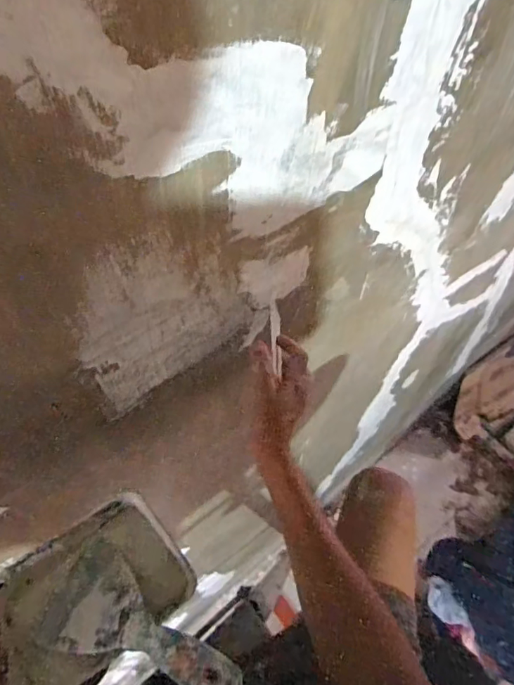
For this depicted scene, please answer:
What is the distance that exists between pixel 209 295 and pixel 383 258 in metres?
0.331

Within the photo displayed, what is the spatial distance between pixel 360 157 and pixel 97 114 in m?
0.291

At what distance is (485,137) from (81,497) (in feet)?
2.335

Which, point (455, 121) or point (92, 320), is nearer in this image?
point (92, 320)

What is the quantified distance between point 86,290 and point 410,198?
0.442m

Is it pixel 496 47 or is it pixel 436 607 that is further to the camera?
pixel 436 607

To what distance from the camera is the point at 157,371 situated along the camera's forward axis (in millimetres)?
535

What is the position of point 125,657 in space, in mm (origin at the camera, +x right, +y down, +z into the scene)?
(-121, 286, 453)

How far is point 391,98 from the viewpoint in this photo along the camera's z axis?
43.3 cm

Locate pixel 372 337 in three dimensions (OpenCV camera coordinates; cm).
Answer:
(23.2, -1.2, 98.0)

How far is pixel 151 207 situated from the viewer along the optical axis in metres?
0.347

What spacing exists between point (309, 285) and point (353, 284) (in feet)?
0.400

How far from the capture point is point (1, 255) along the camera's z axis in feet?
0.975

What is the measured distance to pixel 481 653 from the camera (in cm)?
157.8

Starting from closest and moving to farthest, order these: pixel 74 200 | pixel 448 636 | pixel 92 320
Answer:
pixel 74 200 → pixel 92 320 → pixel 448 636

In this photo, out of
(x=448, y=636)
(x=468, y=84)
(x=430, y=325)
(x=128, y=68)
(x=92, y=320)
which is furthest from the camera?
(x=448, y=636)

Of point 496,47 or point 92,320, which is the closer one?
point 92,320

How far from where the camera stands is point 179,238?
1.288ft

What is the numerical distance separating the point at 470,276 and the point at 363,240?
0.606 m

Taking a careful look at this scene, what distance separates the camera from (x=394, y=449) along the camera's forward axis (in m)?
2.524

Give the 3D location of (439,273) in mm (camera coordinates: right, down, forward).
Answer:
(353, -136, 938)

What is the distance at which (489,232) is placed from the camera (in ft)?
3.091

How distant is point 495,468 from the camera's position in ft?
8.407
